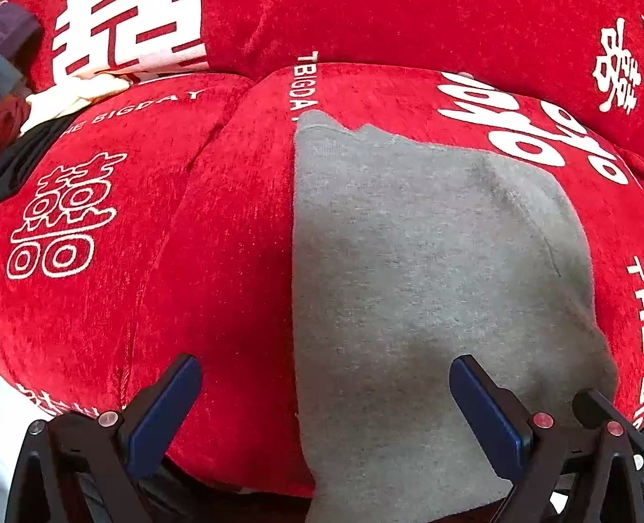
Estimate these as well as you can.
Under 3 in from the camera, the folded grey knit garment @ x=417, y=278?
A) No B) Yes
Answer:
A
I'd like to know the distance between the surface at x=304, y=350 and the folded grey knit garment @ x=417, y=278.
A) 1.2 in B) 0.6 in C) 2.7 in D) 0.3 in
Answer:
C
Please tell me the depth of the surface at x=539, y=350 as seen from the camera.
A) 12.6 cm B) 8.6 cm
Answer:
A
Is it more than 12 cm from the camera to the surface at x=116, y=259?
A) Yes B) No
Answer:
A
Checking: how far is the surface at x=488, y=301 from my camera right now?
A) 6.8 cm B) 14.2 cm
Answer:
B
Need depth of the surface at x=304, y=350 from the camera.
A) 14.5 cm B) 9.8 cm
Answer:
A
